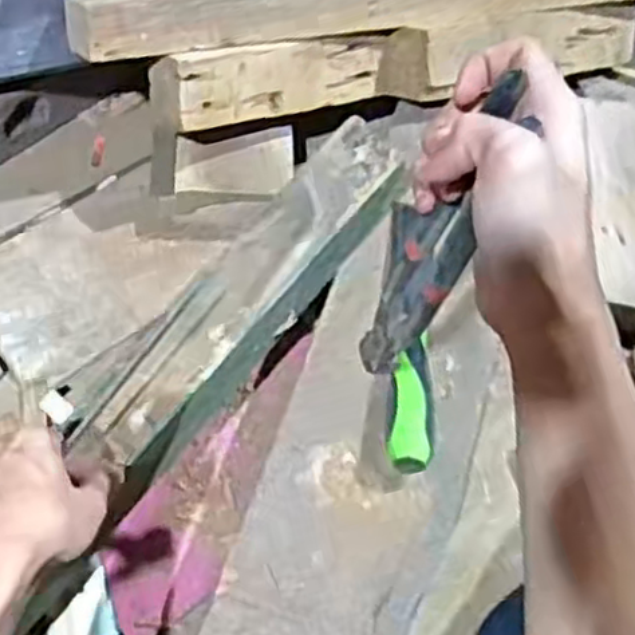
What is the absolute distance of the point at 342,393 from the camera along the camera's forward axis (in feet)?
2.429

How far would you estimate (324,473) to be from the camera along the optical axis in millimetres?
703

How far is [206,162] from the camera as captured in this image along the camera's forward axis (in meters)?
0.813

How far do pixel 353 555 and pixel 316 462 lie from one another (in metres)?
0.074

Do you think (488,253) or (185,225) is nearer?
(488,253)

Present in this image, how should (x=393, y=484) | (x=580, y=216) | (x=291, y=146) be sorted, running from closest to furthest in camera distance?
(x=580, y=216)
(x=393, y=484)
(x=291, y=146)

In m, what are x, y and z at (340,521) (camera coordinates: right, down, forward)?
(0.015, 0.151, 0.684)

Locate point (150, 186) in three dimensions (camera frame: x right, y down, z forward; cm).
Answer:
(-16.9, -13.2, 89.1)

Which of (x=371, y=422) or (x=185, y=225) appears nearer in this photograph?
(x=371, y=422)

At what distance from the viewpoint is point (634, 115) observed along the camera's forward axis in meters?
0.980

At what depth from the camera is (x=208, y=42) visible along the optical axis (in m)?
0.761

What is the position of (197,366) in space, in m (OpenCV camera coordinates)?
(-0.084, 0.034, 0.620)

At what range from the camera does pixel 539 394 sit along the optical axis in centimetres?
39.0

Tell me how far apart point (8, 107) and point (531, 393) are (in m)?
0.647

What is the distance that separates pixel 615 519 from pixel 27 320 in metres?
0.588

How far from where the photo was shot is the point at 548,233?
1.200 ft

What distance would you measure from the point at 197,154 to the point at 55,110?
0.623 ft

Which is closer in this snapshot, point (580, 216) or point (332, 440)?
point (580, 216)

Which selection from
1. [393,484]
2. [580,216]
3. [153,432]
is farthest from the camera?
[393,484]

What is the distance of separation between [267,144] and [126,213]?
159mm

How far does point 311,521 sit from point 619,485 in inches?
13.70

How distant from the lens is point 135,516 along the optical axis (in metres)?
0.738

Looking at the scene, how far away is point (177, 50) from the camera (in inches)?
29.47
